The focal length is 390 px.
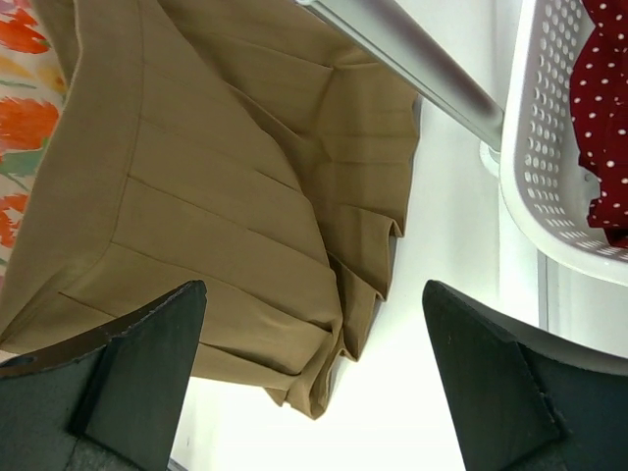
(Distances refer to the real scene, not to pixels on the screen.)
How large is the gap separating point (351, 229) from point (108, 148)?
26.8 cm

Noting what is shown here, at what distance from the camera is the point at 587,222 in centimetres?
25.6

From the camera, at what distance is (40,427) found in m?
0.06

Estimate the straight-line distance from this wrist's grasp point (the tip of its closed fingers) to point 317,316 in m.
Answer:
0.22

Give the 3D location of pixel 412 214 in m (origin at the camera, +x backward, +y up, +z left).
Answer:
(-0.387, 0.025, -0.095)

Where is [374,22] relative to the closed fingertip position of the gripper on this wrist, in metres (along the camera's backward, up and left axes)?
(-0.007, 0.108, -0.025)

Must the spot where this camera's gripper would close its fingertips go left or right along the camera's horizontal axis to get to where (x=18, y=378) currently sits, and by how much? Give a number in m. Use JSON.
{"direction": "left", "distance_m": 0.044}

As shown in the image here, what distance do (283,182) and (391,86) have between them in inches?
6.58

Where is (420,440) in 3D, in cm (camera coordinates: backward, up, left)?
(-35.6, -18.7, -9.6)

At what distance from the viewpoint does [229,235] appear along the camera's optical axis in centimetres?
27.8

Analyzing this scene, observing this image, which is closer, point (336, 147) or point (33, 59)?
point (33, 59)

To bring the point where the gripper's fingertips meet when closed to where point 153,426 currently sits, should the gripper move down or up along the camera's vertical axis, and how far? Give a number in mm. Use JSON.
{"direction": "down", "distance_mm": 31}

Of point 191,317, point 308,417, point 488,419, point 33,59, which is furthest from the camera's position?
point 308,417

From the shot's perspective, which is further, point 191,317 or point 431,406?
point 431,406

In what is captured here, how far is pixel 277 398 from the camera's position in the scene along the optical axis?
471mm

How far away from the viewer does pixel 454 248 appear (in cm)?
35.4

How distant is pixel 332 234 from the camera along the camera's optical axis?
440mm

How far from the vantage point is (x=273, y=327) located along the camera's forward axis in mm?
315

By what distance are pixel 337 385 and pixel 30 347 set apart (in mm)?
306

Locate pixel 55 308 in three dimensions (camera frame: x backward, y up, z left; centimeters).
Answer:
(-19.6, -3.5, 13.5)

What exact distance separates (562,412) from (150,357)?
0.09m

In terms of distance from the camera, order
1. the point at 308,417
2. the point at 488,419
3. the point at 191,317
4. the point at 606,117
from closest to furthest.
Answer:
the point at 488,419, the point at 191,317, the point at 606,117, the point at 308,417

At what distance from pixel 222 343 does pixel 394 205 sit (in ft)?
0.72

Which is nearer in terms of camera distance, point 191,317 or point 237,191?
point 191,317

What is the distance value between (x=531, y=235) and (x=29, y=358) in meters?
0.25

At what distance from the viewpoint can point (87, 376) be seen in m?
0.07

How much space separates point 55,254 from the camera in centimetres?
18.9
